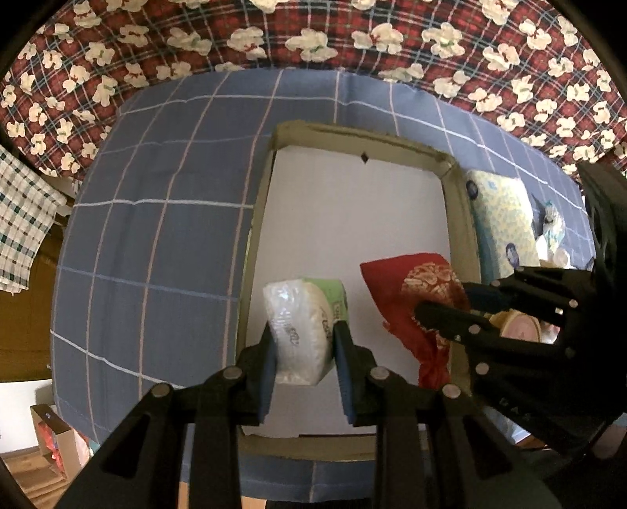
Operator: How far do you reckon point x=104, y=223 is from point x=145, y=202, in millimeters? Number only.
Robot: 69
Operator: Checking: how far is the blue checked cloth at x=156, y=235 from my camera right now, in millimeters? Number only. It may not be in the frame, in which case answer "n/a".
Robot: 214
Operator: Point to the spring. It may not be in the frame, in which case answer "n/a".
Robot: n/a
